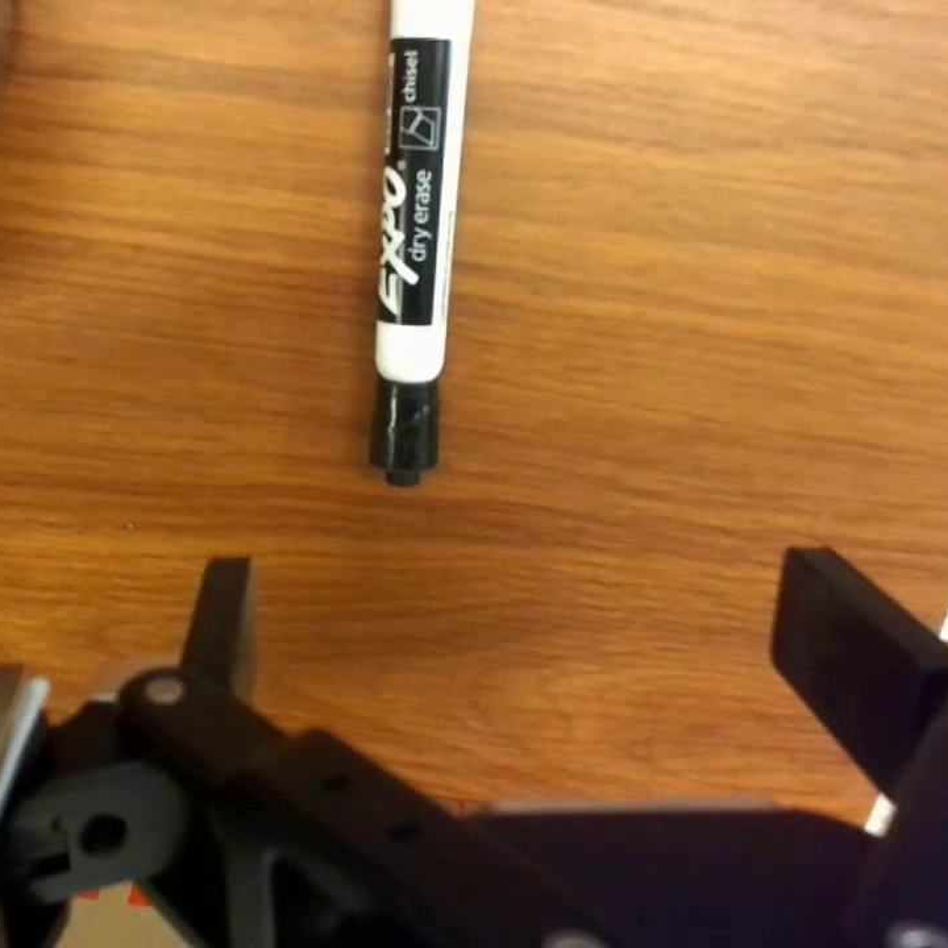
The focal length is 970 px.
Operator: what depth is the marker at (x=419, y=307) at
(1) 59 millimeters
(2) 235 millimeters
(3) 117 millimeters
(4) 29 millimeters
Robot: (2)
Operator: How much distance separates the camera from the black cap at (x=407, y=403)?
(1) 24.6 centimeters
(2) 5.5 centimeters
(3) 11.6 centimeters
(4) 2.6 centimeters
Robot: (1)
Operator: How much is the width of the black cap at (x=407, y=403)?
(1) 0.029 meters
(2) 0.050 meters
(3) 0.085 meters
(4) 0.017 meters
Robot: (4)
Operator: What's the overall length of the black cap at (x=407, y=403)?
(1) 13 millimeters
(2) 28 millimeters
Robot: (2)
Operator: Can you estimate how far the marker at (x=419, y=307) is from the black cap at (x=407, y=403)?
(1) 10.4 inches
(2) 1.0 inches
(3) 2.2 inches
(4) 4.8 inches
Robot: (2)
